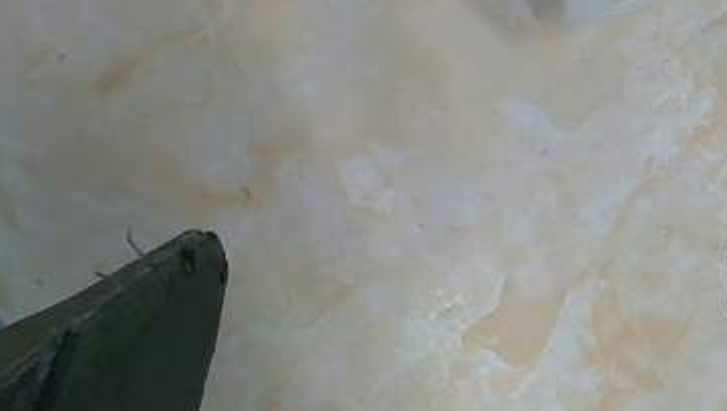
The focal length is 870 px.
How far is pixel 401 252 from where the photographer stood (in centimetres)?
32.1

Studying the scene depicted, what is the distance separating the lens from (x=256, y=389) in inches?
12.65

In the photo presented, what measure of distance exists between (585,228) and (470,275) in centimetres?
4.7

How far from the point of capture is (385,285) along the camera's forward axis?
32.2 centimetres

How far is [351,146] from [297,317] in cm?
6.4

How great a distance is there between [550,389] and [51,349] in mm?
256

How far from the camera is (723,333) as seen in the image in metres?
0.330

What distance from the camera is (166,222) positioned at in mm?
316

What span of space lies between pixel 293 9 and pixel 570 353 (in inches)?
6.46

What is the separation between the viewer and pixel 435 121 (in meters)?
0.319

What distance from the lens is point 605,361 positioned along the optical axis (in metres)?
0.328

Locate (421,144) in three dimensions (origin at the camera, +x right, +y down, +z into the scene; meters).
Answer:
(0.022, -0.023, 0.319)

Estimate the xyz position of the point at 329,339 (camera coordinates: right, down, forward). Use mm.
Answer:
(-11, 48, 322)

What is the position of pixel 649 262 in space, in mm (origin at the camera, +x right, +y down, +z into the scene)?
(110, 22, 326)

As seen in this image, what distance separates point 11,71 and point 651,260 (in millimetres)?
240

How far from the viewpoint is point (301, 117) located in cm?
31.7

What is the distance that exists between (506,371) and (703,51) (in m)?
0.145

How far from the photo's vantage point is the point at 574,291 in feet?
1.068
